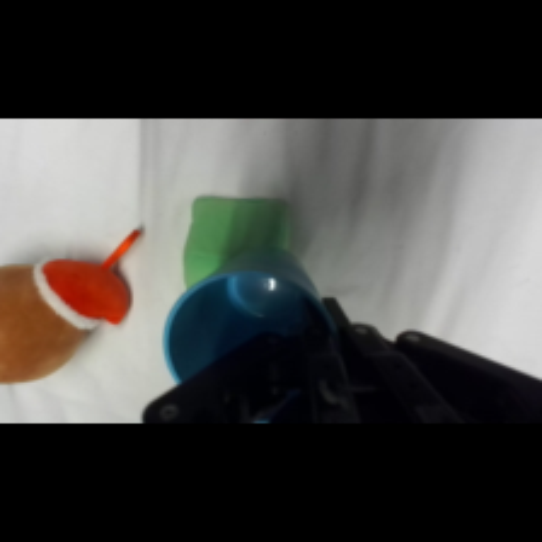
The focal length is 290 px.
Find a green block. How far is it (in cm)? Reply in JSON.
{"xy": [221, 231], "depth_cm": 23.1}
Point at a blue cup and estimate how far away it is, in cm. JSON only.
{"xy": [267, 291], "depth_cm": 20.2}
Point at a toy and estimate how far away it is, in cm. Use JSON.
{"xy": [47, 308], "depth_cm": 22.3}
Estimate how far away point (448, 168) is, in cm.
24.2
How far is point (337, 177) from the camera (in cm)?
24.7
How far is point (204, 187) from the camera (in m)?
0.253
